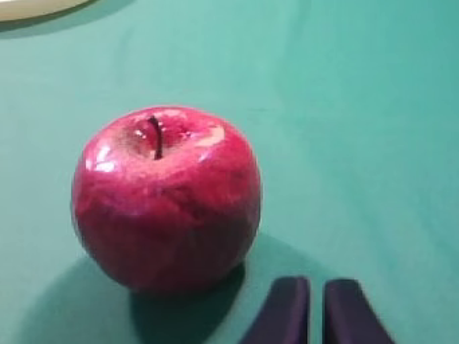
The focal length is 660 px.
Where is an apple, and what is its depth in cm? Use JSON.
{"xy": [167, 180], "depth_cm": 25.2}
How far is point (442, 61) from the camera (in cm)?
45.1
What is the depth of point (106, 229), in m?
0.253
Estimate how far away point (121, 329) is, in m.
0.281
